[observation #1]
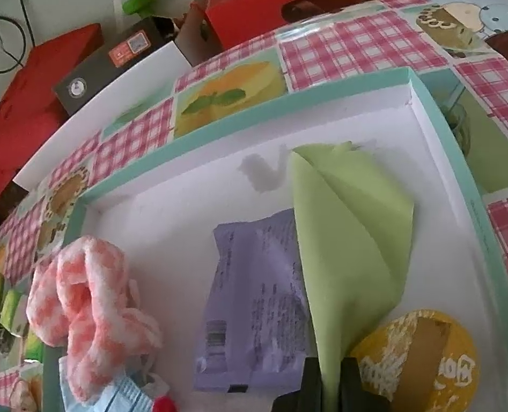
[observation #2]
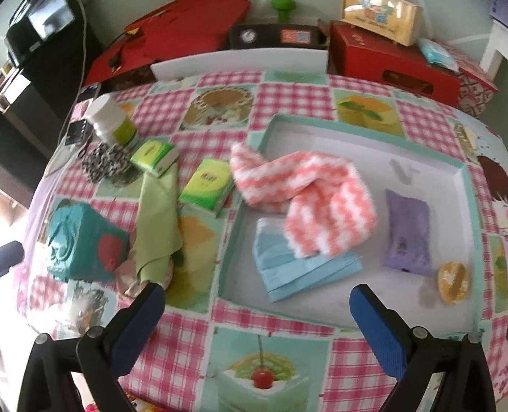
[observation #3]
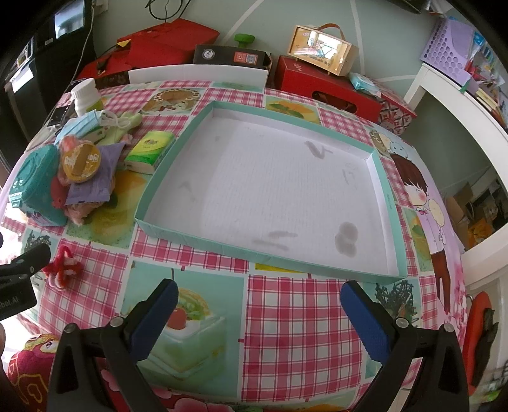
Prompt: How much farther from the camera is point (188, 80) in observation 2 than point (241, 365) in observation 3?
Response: 0.264 m

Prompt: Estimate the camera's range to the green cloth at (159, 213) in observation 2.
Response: approx. 0.234 m

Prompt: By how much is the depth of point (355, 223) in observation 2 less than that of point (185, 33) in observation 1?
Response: 0.256 m

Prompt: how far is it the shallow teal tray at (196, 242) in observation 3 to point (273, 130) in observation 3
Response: approx. 0.225 m

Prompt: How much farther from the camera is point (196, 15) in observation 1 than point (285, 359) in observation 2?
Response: 0.309 m

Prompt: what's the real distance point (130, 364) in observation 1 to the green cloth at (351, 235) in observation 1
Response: approx. 0.135 m

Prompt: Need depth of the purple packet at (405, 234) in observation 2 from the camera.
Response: approx. 0.189 m

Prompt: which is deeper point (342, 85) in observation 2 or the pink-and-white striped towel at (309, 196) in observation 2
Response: point (342, 85) in observation 2

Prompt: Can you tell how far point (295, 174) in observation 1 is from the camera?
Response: approx. 0.186 m

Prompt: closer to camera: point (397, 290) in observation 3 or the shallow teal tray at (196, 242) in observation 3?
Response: the shallow teal tray at (196, 242) in observation 3

